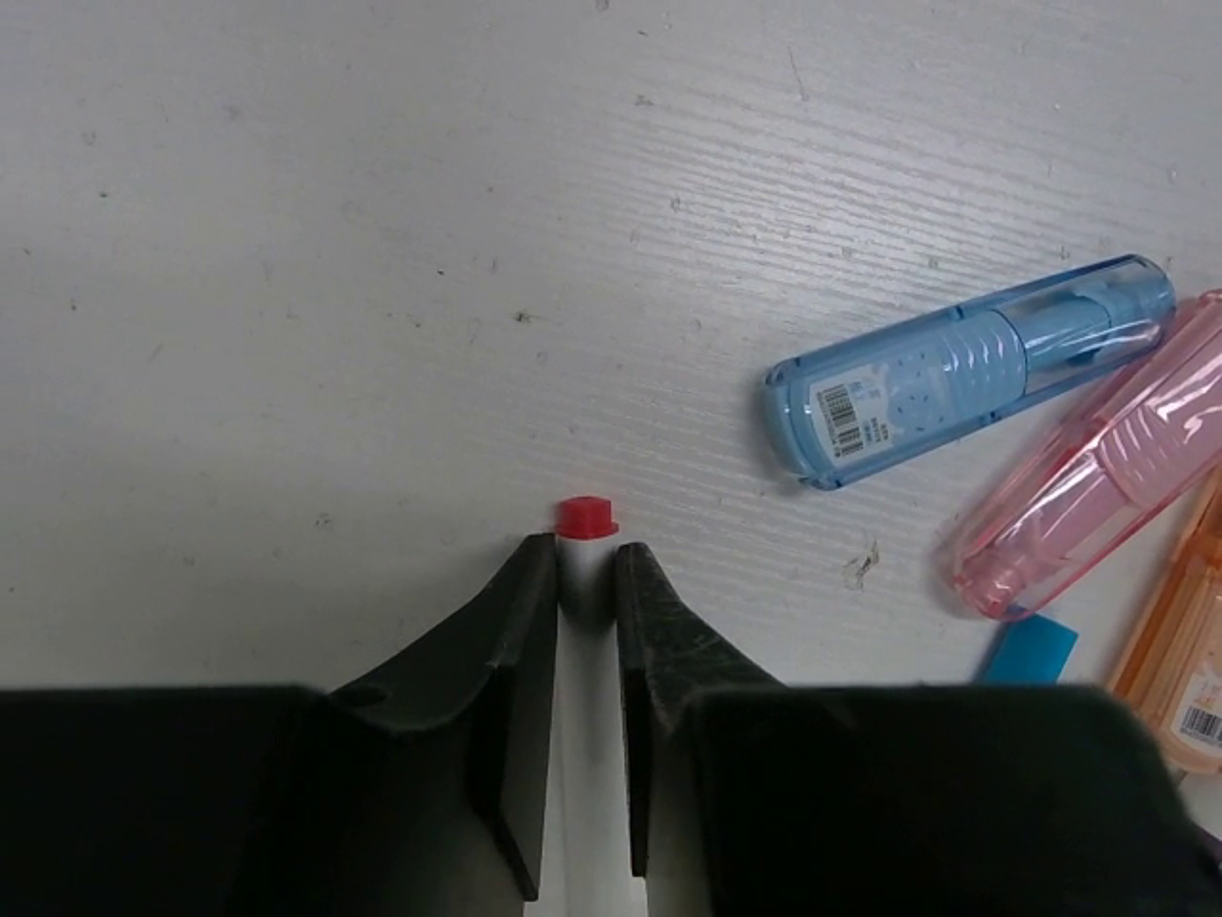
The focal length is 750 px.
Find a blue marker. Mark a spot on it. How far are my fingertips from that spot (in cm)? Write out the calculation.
Where the fingertips would meet: pixel (586, 551), depth ≈ 14.9 cm
Blue marker: pixel (867, 402), depth ≈ 14.1 cm
Forward = object depth - fingertip depth = 14.1 - 14.9 = -0.8 cm
Right of the fingertips ≈ 5.3 cm
Down from the fingertips ≈ -2.9 cm
Total distance = sqrt(forward^2 + right^2 + down^2) = sqrt((-0.8)^2 + 5.3^2 + (-2.9)^2) = 6.1 cm
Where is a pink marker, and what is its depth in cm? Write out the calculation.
Pixel: (1142, 438)
Edges: (1067, 417), (1154, 516)
Span in the image = sqrt((1154 - 1067)^2 + (516 - 417)^2) = 132 px
Physical span ≈ 2.6 cm
Distance from the camera = focal length * physical span / span in the image = 750 * 2.6 / 132 = 14.8 cm
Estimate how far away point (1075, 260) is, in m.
0.156
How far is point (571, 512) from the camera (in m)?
0.148
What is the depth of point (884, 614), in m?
0.159
